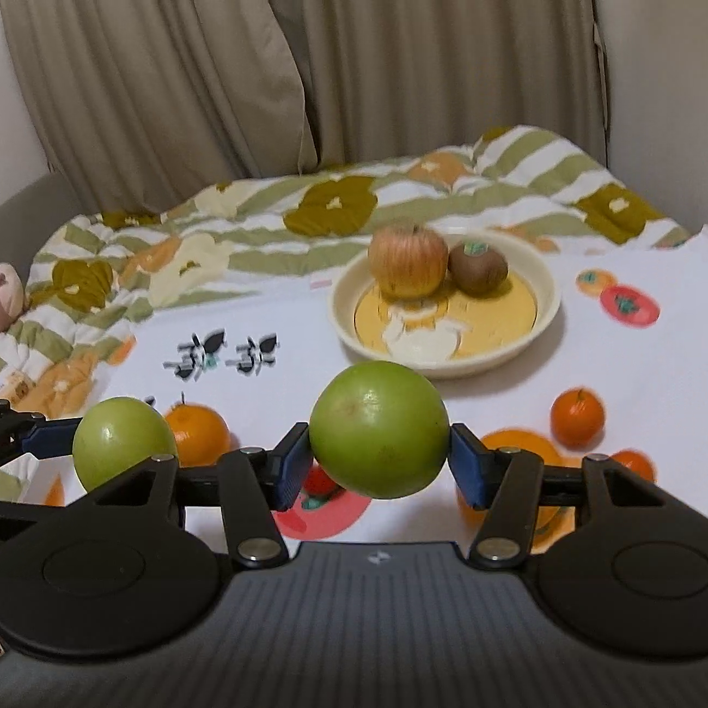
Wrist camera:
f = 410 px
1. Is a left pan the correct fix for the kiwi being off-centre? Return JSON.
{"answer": "no"}
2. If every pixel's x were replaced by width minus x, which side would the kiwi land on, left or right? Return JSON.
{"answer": "left"}
